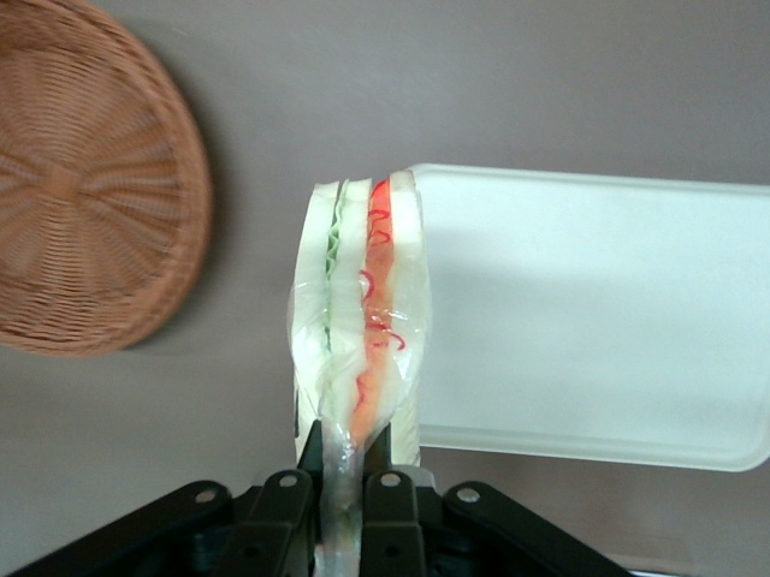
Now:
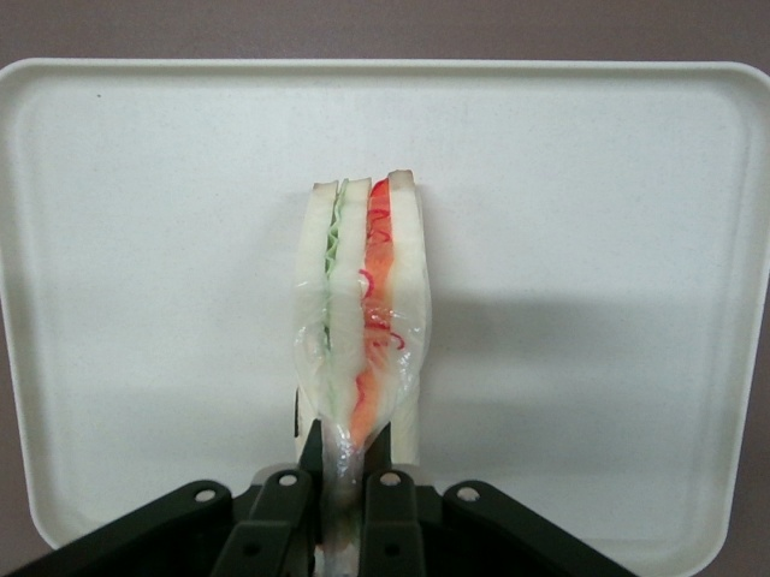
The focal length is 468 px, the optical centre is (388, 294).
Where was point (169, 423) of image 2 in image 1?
[459, 368]
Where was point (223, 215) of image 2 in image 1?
[514, 253]
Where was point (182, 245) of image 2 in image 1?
[487, 268]
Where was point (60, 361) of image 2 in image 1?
hidden
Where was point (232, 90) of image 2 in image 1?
[532, 184]
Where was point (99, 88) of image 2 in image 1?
[454, 178]
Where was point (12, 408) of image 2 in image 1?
hidden
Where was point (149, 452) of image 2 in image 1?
[444, 384]
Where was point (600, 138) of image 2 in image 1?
[738, 224]
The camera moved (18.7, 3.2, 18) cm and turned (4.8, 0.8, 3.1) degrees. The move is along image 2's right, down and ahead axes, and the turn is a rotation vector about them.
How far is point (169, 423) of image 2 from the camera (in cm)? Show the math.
In image 1: (459, 368)
Lens distortion: small
Corrected for the turn = (459, 368) rotated by (-4.8, -0.8, -3.1) degrees = (458, 405)
Shift in x = 458 - 169 = 289 px
Pixels from centre = 458 - 388 = 70 px
Depth = (focal length × move right - pixels from centre × move ahead) / shift = (468 × 18.7 - 70 × 18) / 289 = (8751.6 - 1260) / 289 = 7491.6 / 289 = 25.9 cm
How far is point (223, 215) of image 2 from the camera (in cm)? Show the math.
In image 1: (514, 253)
Lens distortion: small
Corrected for the turn = (514, 253) rotated by (-4.8, -0.8, -3.1) degrees = (505, 286)
Shift in x = 505 - 223 = 282 px
Pixels from centre = 505 - 388 = 117 px
Depth = (focal length × move right - pixels from centre × move ahead) / shift = (468 × 18.7 - 117 × 18) / 282 = (8751.6 - 2106) / 282 = 6645.6 / 282 = 23.6 cm
